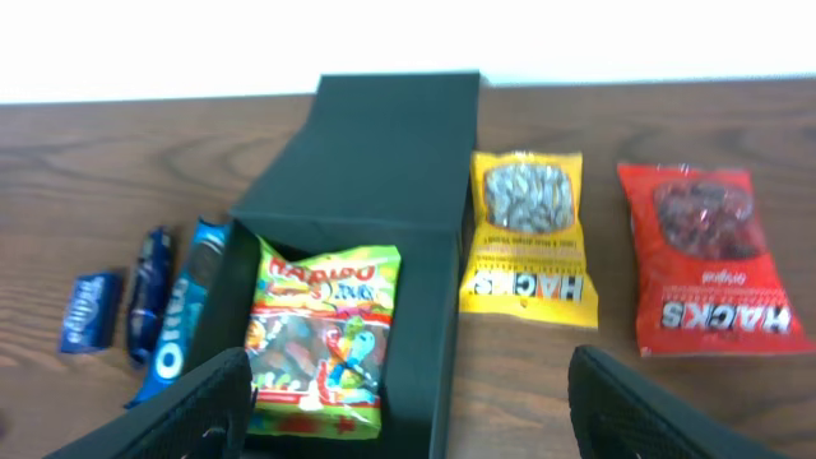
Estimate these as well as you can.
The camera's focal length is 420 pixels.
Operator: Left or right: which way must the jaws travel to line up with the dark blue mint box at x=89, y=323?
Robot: Left, no doubt.
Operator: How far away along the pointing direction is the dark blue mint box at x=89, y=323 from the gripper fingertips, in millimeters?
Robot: It's 252 mm.
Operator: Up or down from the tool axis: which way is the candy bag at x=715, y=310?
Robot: You'd move down.
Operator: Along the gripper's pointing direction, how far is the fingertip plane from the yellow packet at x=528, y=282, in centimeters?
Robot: 23 cm.
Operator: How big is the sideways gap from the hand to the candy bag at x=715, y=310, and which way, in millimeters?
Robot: 239 mm right, approximately.
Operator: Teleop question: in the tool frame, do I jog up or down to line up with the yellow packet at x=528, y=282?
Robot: Go down.
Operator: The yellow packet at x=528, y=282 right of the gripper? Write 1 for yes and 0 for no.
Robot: 1
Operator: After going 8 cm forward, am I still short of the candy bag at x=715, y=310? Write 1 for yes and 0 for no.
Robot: 1
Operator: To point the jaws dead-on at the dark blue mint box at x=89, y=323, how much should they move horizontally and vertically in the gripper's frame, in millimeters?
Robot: Shift 310 mm left and 181 mm down.
